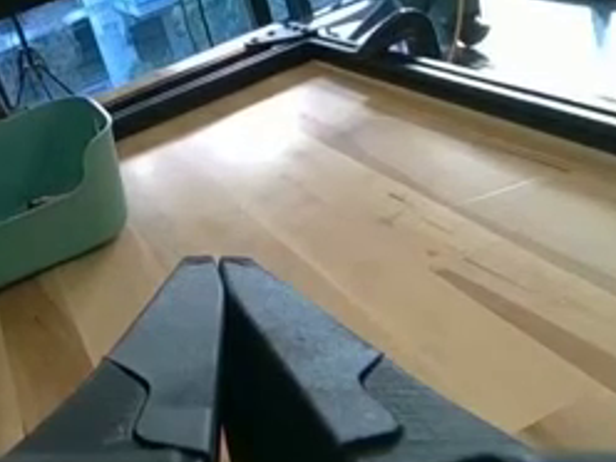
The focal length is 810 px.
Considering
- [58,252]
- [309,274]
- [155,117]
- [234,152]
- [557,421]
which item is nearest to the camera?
[557,421]

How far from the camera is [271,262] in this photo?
48.4cm

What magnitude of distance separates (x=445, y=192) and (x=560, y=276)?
0.361ft

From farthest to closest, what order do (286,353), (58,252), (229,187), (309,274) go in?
1. (229,187)
2. (58,252)
3. (309,274)
4. (286,353)

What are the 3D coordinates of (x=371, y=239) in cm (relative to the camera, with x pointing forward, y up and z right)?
(48.1, -0.4, 3.4)

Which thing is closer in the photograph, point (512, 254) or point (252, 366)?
point (252, 366)

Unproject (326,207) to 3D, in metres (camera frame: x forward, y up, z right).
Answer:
(0.527, 0.016, 0.010)

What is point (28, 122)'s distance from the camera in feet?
2.002

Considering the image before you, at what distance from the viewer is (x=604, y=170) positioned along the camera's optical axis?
0.488 metres

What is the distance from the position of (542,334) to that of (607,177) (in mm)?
138

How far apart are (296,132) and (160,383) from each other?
1.921 feet

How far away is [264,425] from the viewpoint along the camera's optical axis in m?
0.082

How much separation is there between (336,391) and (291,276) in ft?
1.293

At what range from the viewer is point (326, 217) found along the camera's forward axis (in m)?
0.517

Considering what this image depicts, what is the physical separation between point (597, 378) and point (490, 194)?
0.534 feet

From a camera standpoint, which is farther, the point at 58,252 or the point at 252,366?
the point at 58,252

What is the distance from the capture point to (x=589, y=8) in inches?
131.88

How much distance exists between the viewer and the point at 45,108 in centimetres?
60.9

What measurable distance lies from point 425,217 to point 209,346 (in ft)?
1.373

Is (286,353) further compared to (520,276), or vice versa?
(520,276)

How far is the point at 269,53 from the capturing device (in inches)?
31.59

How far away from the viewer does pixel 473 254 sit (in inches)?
17.57

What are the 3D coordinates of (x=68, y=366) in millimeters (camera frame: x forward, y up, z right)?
(436, -75, -132)
